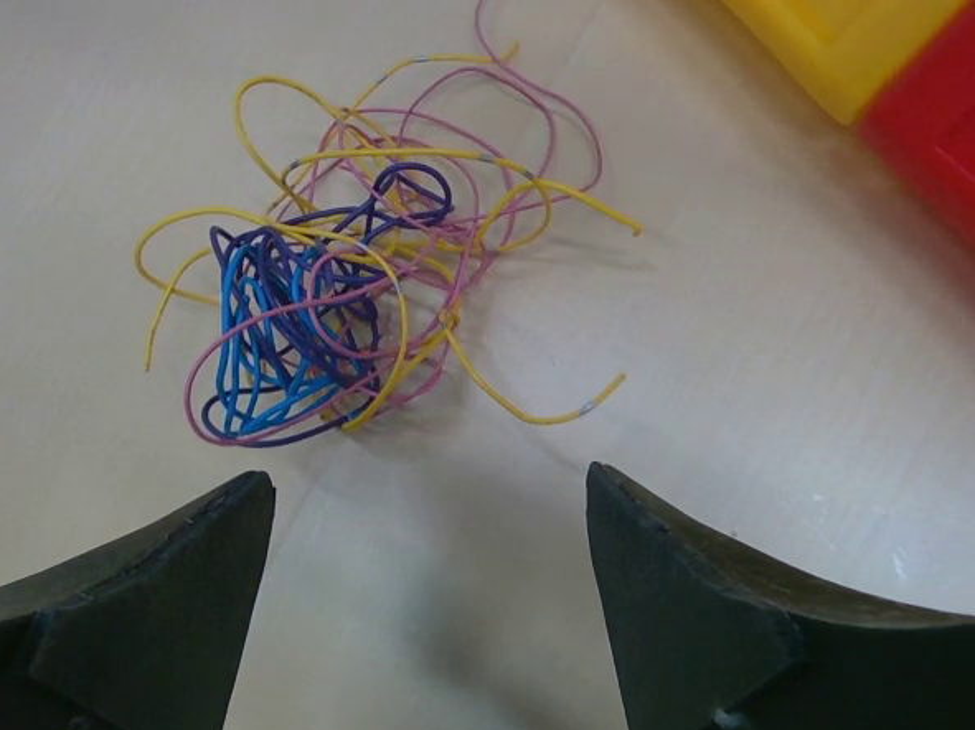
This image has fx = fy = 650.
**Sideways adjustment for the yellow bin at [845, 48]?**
Roughly 0.096 m to the right for the yellow bin at [845, 48].

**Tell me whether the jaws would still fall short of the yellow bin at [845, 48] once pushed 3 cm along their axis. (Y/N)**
Y.

